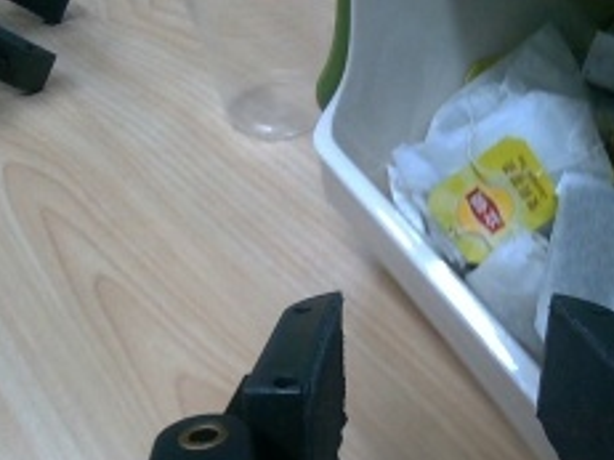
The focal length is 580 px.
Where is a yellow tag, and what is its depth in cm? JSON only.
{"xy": [493, 203], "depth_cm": 16.0}
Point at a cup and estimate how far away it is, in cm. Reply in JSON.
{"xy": [264, 33], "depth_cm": 22.2}
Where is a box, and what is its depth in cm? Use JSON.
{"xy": [421, 38], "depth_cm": 16.7}
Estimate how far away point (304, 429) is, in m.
0.073
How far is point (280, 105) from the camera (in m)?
0.253
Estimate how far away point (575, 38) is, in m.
0.179
